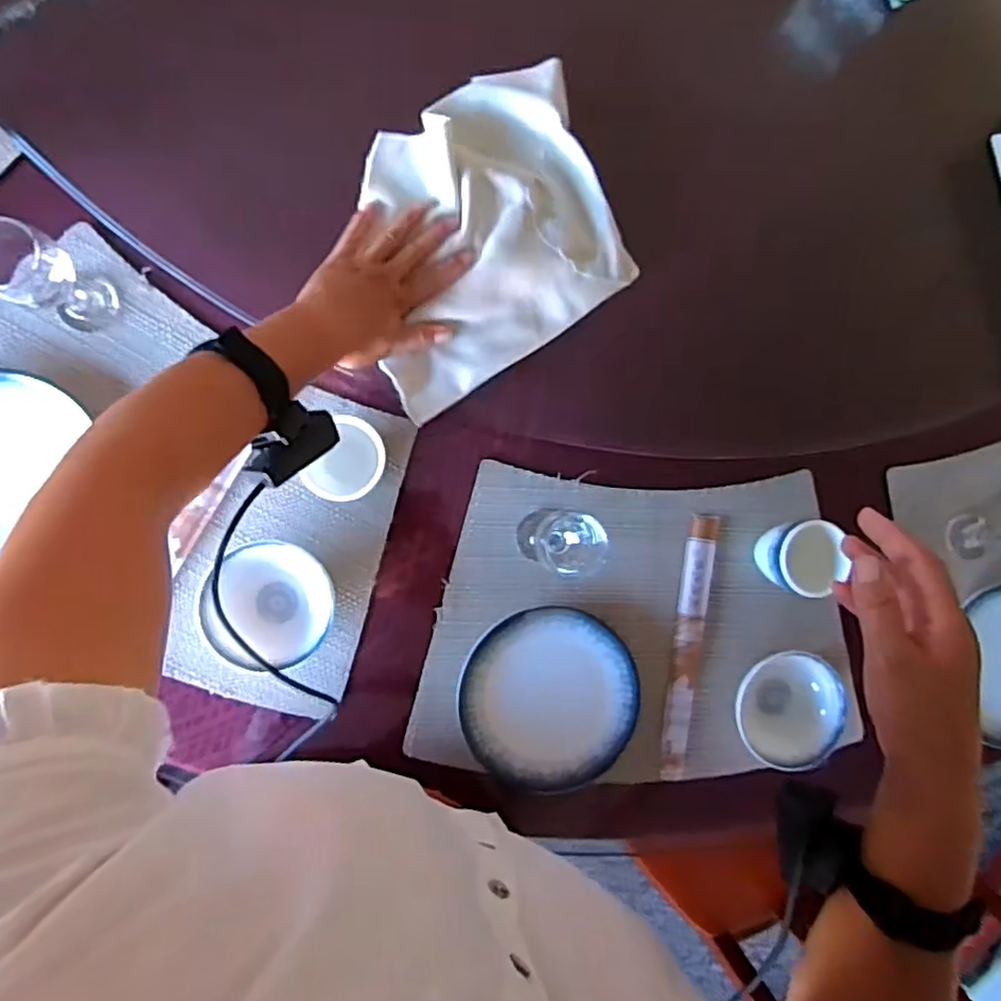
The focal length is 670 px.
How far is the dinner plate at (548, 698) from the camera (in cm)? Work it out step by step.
Edges: (548, 606), (548, 791)
True size ~ 18.2 cm
Size in pixels = 791 - 606 = 185 px
Distance = focal length * true size / size in pixels = 670 * 18.2 / 185 = 65.9 cm
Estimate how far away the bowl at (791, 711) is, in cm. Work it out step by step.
Edges: (791, 651), (791, 771)
True size ~ 12.3 cm
Size in pixels = 771 - 651 = 120 px
Distance = focal length * true size / size in pixels = 670 * 12.3 / 120 = 68.7 cm
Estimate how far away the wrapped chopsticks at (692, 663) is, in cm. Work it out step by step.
Edges: (705, 513), (668, 779)
True size ~ 27.5 cm
Size in pixels = sqrt((705 - 668)**2 + (779 - 513)**2) = 269 px
Distance = focal length * true size / size in pixels = 670 * 27.5 / 269 = 68.5 cm
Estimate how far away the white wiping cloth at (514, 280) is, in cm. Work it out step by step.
Edges: (435, 101), (531, 354)
True size ~ 24.6 cm
Size in pixels = sqrt((531 - 435)**2 + (354 - 101)**2) = 271 px
Distance = focal length * true size / size in pixels = 670 * 24.6 / 271 = 60.8 cm
